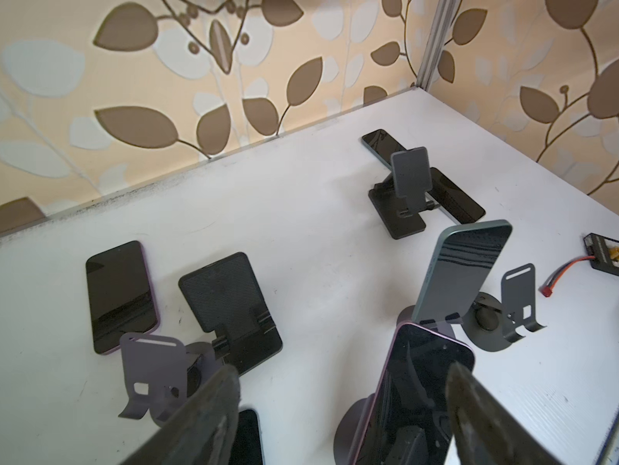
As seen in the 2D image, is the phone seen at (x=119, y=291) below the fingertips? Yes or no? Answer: No
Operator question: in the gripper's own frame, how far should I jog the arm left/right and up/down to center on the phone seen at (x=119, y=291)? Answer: 0.310 m to the left / 0.143 m down
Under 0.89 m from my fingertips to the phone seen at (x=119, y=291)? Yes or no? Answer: Yes
